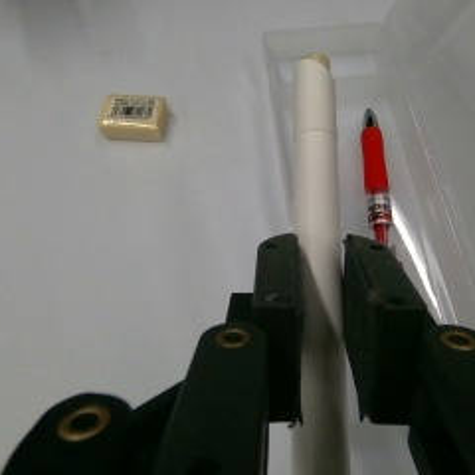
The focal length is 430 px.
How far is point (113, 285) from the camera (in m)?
0.20
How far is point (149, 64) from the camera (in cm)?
25.9
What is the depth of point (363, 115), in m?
0.24
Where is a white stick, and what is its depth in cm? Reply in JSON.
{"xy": [319, 438], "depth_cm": 8.8}
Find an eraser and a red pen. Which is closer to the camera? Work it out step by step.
Eraser: pixel (133, 115), depth ~ 22.6 cm
Red pen: pixel (377, 192), depth ~ 20.5 cm
Depths: 20.5 < 22.6
Answer: red pen
